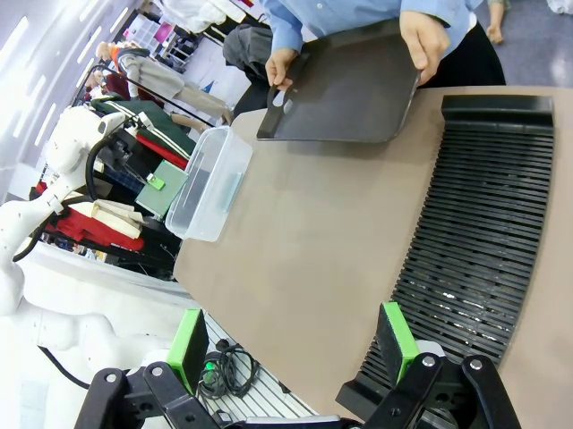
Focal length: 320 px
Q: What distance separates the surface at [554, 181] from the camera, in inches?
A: Maybe 12 in.
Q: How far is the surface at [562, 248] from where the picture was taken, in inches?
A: 11 in from the camera.
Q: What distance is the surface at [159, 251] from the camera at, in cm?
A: Around 233 cm.
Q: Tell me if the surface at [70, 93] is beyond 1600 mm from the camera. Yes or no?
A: Yes
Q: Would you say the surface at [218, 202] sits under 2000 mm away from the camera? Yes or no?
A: Yes
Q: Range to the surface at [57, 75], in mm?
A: It's roughly 3142 mm from the lens.
